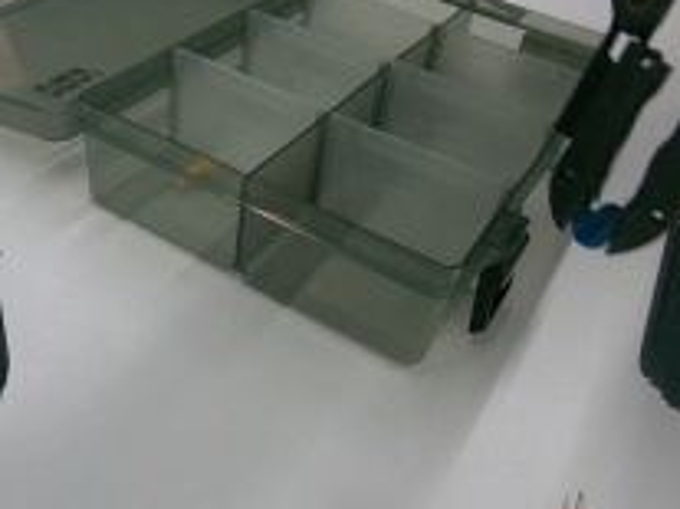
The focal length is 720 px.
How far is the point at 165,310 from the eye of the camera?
0.214 meters

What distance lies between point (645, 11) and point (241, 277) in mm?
136

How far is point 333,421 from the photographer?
0.194 meters

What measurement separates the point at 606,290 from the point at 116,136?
0.175m

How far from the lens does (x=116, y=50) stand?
13.10 inches

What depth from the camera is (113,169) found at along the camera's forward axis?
0.755 feet

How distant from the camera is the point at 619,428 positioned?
211 mm

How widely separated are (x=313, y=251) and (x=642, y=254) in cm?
14.3

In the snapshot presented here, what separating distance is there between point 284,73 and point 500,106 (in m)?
0.089

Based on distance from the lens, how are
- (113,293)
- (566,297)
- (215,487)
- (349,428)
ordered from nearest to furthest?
(215,487)
(349,428)
(113,293)
(566,297)

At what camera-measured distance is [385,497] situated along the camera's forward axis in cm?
17.9

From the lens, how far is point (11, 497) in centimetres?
15.9

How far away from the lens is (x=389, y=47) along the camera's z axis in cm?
31.7

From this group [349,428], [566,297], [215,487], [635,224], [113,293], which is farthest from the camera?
[566,297]

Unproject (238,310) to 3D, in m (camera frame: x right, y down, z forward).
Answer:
(-0.032, 0.017, 0.219)

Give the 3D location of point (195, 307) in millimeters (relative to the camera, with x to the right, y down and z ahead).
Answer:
(-45, 16, 217)

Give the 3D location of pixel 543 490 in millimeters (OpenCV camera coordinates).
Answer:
(53, 62, 190)

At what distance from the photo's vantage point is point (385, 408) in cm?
20.1

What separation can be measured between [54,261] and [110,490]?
8.5cm

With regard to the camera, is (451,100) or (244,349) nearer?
(244,349)

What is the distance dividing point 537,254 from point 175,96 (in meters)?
0.145

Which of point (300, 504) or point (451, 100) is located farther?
point (451, 100)

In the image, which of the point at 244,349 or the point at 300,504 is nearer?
the point at 300,504
